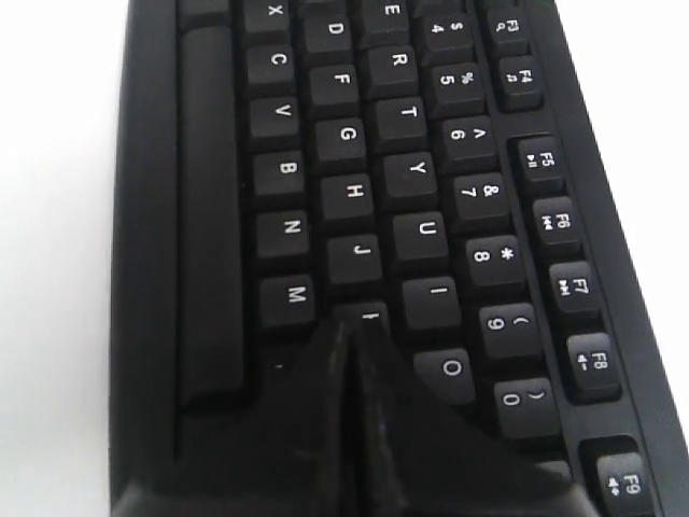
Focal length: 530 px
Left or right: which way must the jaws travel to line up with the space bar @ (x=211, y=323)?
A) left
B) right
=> A) left
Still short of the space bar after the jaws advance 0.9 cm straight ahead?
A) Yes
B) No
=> A) Yes
